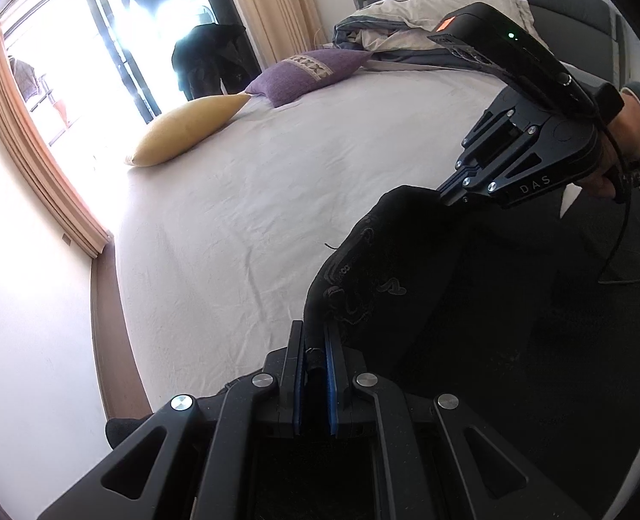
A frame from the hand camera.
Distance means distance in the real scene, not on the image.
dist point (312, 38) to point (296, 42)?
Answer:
22 cm
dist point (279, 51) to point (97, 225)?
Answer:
255 cm
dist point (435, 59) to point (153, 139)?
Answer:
120 cm
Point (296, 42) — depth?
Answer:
221 cm
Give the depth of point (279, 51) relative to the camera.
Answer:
223 cm
